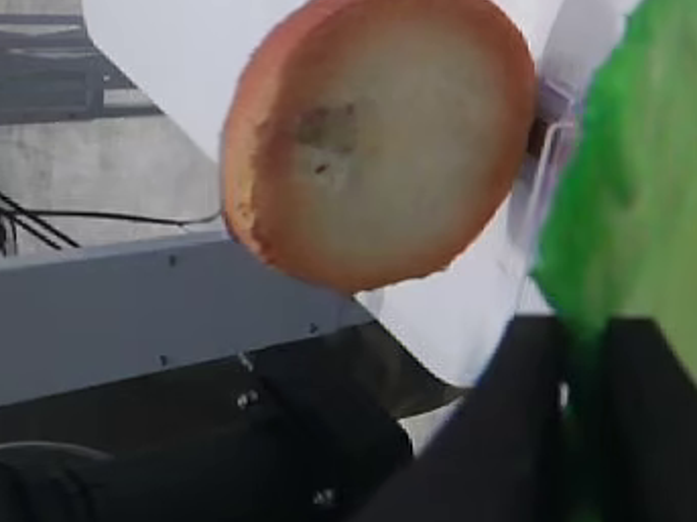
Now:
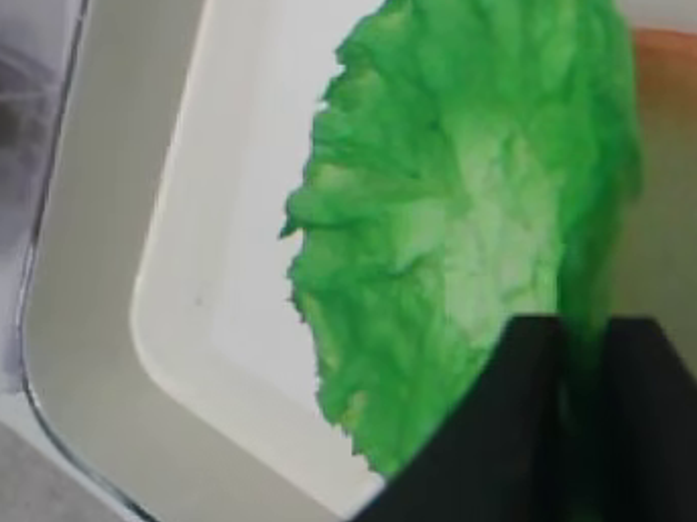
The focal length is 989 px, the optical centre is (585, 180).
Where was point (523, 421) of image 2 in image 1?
on the gripper
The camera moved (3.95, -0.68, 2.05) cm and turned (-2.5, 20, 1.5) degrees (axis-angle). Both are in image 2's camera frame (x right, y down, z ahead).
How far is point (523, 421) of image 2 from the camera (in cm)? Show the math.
Match in image 1: it moves with the camera, so can't triangulate
Depth by eye ≈ 9.1 cm
